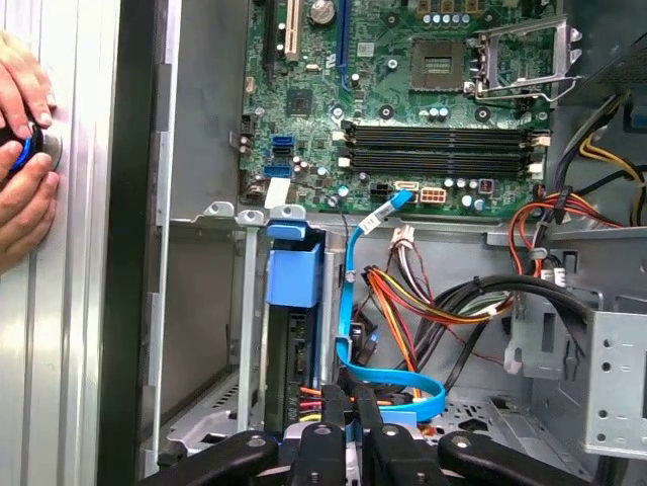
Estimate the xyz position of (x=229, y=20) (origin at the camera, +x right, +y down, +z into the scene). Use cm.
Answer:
(-7.5, -18.1, 31.5)

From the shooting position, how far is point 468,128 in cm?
31.8

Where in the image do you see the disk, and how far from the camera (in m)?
[300,349], 0.198 m

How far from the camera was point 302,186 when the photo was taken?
335 millimetres

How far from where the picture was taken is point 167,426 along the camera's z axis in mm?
217

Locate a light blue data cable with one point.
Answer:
(347, 301)

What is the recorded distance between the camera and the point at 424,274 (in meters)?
0.32

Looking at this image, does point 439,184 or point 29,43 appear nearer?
point 439,184

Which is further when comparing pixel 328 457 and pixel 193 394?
pixel 193 394

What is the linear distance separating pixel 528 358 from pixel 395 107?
214mm

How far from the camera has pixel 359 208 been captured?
1.083ft

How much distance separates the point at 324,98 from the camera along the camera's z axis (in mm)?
334

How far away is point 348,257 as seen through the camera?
0.914 ft

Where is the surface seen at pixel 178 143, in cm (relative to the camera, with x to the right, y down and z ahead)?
(-9.1, -6.6, 25.0)

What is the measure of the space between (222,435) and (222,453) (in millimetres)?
132

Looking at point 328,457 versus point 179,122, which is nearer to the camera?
point 328,457

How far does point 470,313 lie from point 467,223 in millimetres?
77

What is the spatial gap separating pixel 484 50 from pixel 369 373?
26.1 centimetres

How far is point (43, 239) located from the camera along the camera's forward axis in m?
0.39
